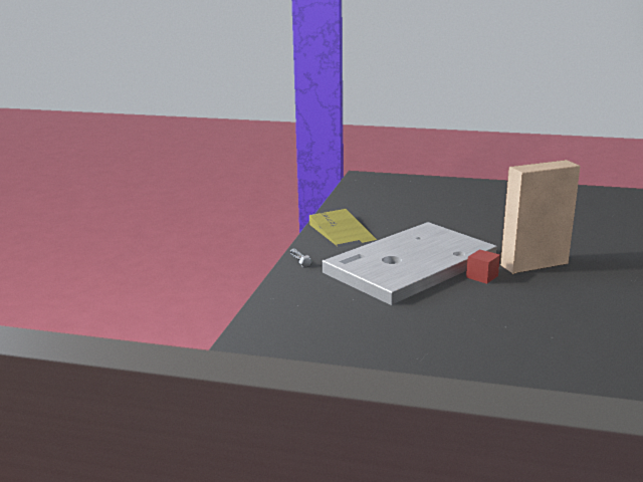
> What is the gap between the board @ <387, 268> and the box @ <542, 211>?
1.8 centimetres
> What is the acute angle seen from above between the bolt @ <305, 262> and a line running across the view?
63°
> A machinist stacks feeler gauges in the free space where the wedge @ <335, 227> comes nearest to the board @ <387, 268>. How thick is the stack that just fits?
2.8 centimetres
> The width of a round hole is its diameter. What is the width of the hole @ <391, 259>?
2.2 centimetres
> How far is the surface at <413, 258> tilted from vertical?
90°
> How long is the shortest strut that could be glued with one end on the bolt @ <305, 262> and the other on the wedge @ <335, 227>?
5.5 centimetres
